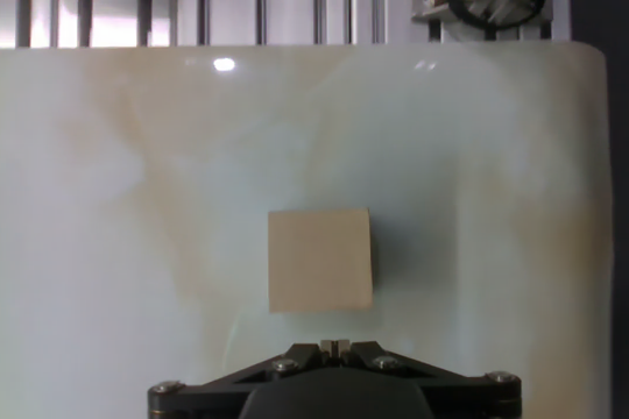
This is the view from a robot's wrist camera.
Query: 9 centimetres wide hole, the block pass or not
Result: Yep.
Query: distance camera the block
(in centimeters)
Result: 30.0 centimetres.
